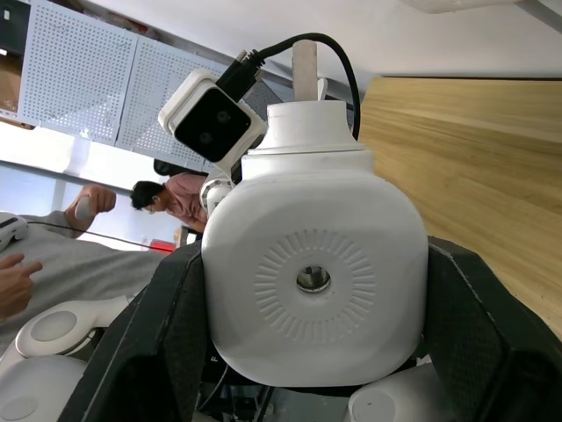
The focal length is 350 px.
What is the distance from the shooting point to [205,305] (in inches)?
3.46

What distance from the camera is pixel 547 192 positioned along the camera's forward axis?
304 millimetres

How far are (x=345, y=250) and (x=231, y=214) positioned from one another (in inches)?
1.13

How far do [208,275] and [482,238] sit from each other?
13.90 inches

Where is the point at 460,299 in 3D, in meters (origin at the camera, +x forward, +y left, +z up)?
(0.071, -0.037, -0.019)

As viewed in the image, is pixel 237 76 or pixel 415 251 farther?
pixel 237 76

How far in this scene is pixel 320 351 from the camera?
0.09 meters

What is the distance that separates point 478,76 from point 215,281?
469mm

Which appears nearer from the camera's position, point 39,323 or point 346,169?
point 346,169

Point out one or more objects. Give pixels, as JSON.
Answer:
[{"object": "room before grey perforated panels", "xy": [79, 84]}]

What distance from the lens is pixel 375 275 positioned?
0.08 meters

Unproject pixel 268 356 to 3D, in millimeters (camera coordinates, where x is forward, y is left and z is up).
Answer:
(90, 4, -39)

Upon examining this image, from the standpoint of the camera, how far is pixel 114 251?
903 mm

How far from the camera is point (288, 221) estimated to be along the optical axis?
81mm

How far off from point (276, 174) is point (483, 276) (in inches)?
2.00

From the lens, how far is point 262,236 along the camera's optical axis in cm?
8.1

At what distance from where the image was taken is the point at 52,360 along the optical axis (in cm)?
29.8

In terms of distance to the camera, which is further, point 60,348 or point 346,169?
point 60,348
